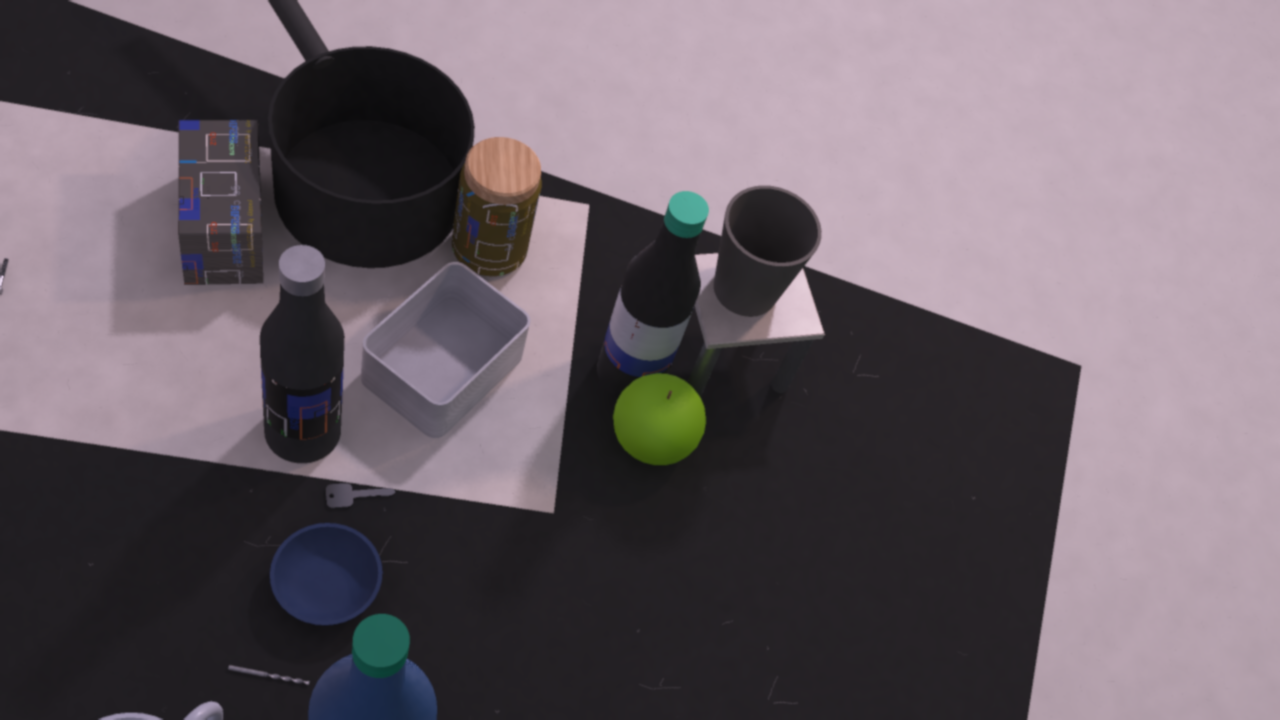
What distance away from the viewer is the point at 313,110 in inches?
51.95

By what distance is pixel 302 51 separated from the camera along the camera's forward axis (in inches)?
50.36

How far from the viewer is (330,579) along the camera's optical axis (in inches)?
44.31

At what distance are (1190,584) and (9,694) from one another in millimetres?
1722

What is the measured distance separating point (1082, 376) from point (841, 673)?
1351 millimetres

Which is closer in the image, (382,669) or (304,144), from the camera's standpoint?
(382,669)

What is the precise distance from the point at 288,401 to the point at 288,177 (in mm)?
220

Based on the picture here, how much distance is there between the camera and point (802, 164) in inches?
98.75

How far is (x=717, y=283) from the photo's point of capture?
47.41 inches

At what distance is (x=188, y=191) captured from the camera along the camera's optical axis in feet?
3.943

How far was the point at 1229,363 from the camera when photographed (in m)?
2.454

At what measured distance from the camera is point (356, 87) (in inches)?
52.11

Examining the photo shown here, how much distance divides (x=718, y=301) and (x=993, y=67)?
5.521ft

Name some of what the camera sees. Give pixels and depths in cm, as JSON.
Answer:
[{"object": "pot", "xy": [365, 149], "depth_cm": 134.4}, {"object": "bowl", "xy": [326, 574], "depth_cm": 112.7}]

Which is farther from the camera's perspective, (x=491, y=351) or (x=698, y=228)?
(x=491, y=351)

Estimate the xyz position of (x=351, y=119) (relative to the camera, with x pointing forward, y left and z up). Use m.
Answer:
(1.357, 0.262, 0.219)

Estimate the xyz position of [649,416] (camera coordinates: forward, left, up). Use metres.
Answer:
(1.183, -0.008, -0.045)

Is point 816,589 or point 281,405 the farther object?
point 816,589
